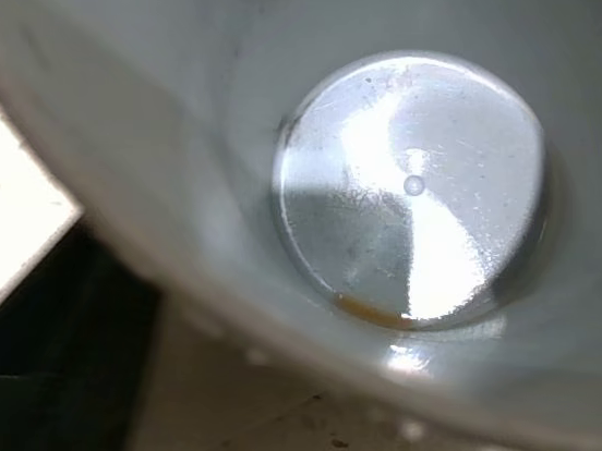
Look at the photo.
Give me the depth of the spot at pixel (230, 406).
Answer: around 136 millimetres
Are the camera and the spot at pixel (360, 148) separated by more than 70 millimetres?
Answer: yes
Where along the depth axis is the spot at pixel (425, 239), counting from the camera?
Answer: around 133 millimetres
Estimate the camera's range to the spot at pixel (465, 197).
Answer: around 133 millimetres
